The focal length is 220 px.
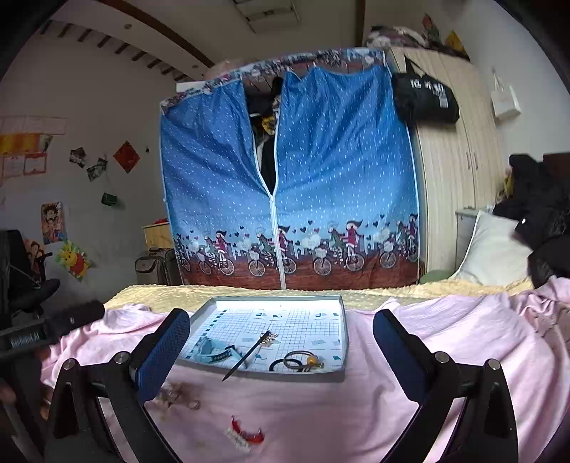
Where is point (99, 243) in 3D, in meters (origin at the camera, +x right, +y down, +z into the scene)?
(-1.893, -0.047, 1.692)

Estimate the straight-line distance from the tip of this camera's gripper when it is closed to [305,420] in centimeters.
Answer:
21.5

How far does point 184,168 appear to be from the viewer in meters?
1.237

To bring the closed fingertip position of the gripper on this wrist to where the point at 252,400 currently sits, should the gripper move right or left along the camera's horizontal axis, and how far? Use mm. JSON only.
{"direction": "left", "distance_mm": 46}

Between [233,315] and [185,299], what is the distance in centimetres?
19.8

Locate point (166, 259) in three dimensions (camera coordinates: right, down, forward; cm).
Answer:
(-82.5, 8.2, 141.6)

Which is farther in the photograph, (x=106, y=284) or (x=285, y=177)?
(x=106, y=284)

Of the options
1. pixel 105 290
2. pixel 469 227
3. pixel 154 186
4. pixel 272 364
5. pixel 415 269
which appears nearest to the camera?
pixel 272 364

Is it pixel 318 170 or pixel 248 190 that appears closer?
pixel 318 170

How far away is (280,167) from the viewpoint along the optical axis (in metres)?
1.113

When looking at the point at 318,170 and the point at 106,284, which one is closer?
the point at 318,170

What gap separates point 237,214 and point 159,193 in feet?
6.636

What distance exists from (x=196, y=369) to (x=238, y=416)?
0.468 ft

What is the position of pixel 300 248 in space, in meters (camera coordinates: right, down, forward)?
(0.098, 0.001, 1.133)

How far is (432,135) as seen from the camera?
34.54 inches

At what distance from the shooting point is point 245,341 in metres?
0.426

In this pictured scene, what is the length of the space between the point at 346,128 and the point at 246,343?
41.51 inches

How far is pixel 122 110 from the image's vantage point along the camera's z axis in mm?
1804

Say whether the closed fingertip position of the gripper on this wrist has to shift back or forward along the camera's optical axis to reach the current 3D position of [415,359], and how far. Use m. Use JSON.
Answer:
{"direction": "back", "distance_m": 0.067}

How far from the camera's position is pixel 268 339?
16.70 inches

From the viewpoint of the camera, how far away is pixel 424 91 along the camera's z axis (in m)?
0.693

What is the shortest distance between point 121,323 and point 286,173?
3.286 feet

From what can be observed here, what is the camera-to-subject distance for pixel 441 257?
102.6cm

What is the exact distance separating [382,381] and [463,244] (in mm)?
1094

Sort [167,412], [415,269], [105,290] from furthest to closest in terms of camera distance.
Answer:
[105,290]
[415,269]
[167,412]

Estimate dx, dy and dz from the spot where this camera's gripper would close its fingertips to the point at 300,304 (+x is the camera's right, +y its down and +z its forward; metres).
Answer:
(0.045, 0.104, 0.406)

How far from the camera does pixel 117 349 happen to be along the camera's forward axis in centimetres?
34.5
